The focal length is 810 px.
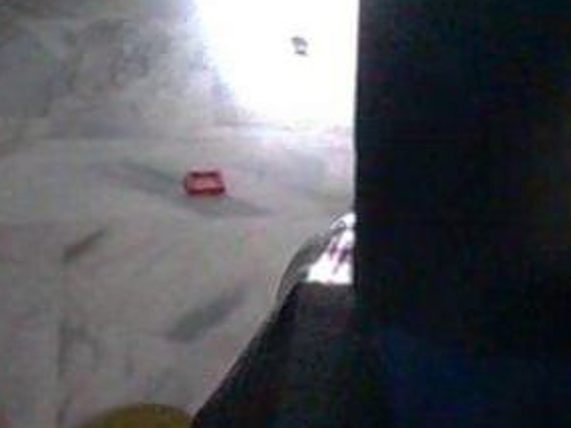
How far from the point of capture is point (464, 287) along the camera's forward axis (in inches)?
2.40

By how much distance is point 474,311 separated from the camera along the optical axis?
0.201 feet

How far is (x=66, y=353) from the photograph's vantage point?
47.28 inches

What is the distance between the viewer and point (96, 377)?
1.16 metres

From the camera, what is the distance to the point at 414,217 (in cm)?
6.1
